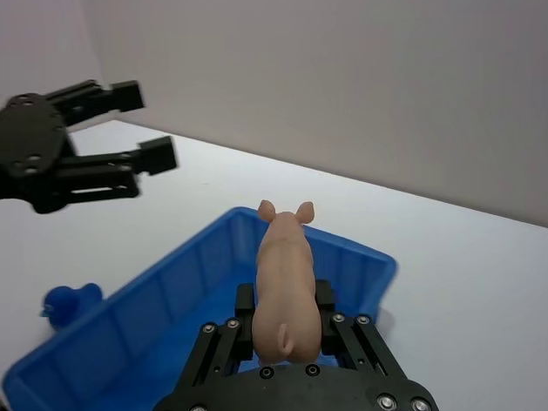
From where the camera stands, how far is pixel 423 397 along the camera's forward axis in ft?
0.326

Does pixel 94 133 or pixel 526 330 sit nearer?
pixel 526 330

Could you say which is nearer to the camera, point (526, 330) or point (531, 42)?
point (526, 330)

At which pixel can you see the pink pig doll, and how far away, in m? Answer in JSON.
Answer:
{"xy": [281, 275], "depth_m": 0.155}

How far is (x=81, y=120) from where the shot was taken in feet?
0.750

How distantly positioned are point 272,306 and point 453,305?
10.50 inches

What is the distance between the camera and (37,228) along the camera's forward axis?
47.8 cm

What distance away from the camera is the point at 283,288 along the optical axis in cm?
15.0

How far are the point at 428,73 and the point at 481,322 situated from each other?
1.001 feet

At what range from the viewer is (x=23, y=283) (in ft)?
1.280

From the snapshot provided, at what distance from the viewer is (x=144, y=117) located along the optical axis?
799 millimetres

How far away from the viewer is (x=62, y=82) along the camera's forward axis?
2.444 feet

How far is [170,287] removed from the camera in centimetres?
30.5

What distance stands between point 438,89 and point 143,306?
0.428 metres

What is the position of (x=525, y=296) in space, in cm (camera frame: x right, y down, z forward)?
(25.3, 9.2, 34.2)

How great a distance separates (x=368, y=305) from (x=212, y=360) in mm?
148

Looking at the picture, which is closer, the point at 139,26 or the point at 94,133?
the point at 139,26

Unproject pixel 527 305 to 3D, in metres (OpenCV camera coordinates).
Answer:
(0.248, 0.098, 0.332)
